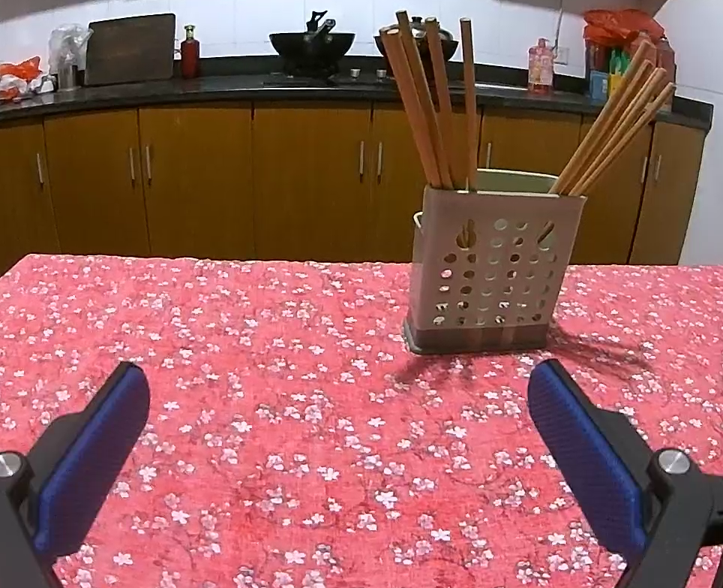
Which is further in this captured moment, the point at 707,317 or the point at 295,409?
the point at 707,317

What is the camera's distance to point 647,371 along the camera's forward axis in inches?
14.29

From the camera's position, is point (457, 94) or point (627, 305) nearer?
point (627, 305)

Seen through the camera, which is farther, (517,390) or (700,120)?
(700,120)

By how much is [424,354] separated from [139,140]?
52.11 inches

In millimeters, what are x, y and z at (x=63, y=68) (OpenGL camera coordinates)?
(-1301, 944, -1518)

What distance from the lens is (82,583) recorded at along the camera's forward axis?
17.3 centimetres

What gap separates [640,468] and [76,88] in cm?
214.4

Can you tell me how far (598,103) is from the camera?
63.13 inches

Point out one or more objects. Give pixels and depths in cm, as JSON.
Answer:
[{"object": "dark countertop", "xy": [221, 86], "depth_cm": 137.1}]

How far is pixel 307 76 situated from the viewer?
1528mm

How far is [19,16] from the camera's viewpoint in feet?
4.70

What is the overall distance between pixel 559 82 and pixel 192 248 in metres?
1.84

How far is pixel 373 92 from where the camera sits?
1.35 metres

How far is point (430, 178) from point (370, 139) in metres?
1.19

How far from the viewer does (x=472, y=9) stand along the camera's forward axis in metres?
1.75

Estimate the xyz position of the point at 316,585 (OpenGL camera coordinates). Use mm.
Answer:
(-21, -150, -201)

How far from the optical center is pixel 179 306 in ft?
1.40
